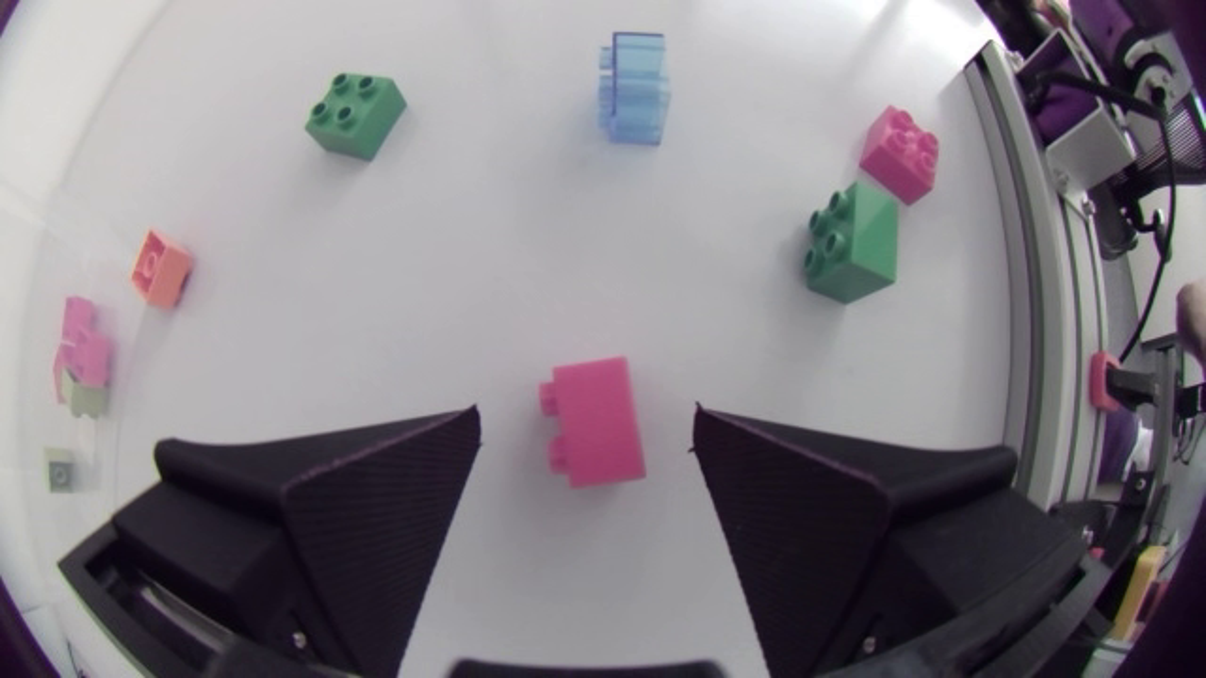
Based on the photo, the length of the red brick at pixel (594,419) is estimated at 3 centimeters.
